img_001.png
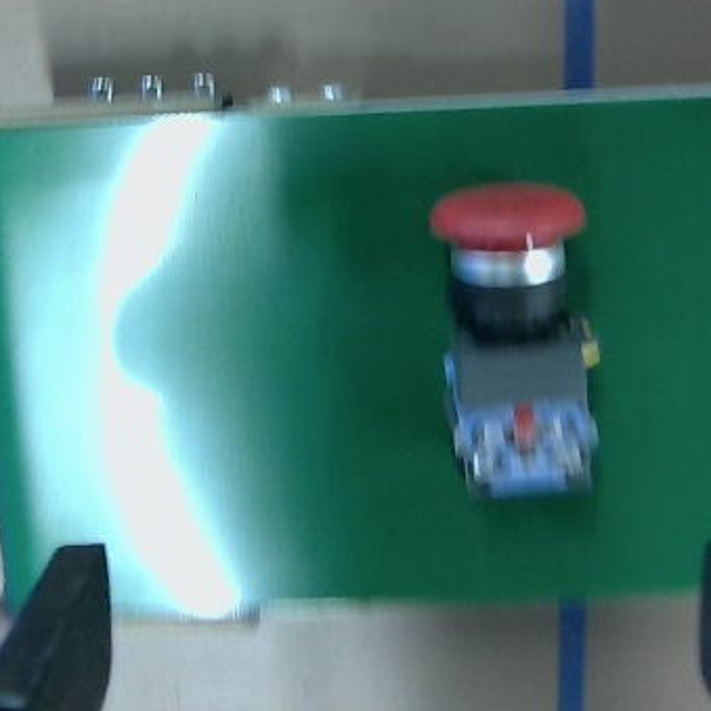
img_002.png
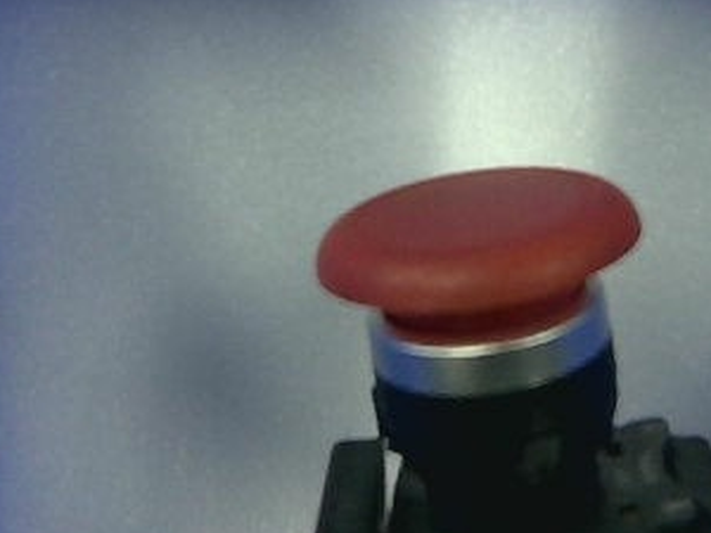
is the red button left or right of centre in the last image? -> Right
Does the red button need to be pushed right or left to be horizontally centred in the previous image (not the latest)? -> Left
